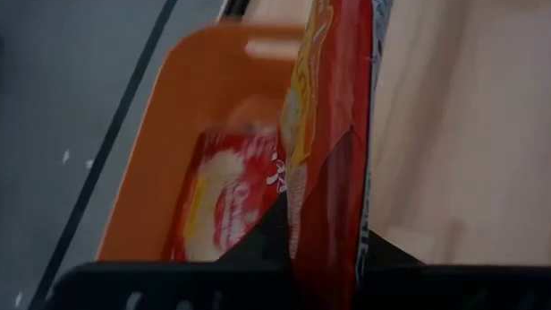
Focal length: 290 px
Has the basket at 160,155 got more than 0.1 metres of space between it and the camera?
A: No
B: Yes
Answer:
B
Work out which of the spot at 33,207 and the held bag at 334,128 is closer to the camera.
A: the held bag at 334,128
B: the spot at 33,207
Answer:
A
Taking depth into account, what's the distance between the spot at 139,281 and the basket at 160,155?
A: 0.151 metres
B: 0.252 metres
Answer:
B
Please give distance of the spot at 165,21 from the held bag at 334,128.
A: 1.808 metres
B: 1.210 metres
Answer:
A
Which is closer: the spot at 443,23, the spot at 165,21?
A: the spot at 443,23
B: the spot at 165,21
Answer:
A
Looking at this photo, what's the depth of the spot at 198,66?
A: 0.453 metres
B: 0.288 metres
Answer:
B
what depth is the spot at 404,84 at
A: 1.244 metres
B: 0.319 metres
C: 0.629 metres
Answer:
B
